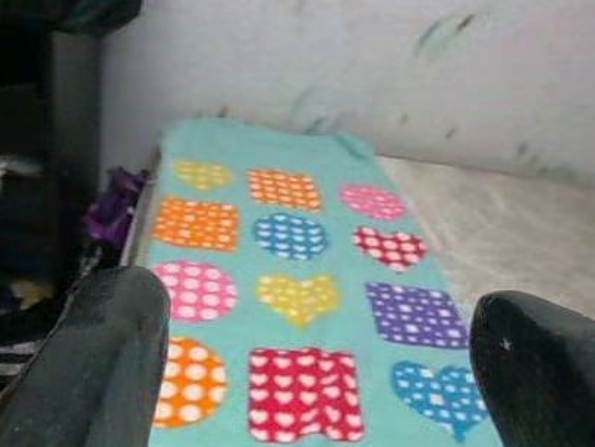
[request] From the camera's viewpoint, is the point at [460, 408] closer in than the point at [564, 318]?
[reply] no
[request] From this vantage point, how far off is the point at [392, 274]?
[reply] approximately 0.899 metres
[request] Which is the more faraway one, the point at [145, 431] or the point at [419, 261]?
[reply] the point at [419, 261]
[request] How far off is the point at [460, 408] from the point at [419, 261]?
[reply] approximately 0.319 metres
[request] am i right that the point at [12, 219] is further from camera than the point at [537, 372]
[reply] yes
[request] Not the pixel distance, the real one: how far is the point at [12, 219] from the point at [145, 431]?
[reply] approximately 1.018 metres
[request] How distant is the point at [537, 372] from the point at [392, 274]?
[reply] approximately 0.829 metres
